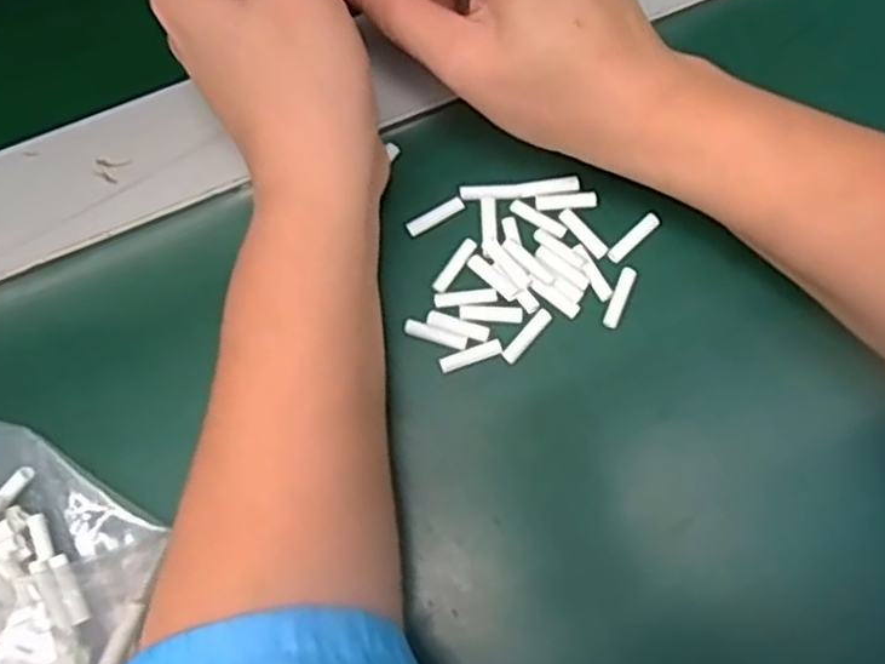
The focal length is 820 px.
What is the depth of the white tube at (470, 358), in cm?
29.1
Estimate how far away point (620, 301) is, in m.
0.296
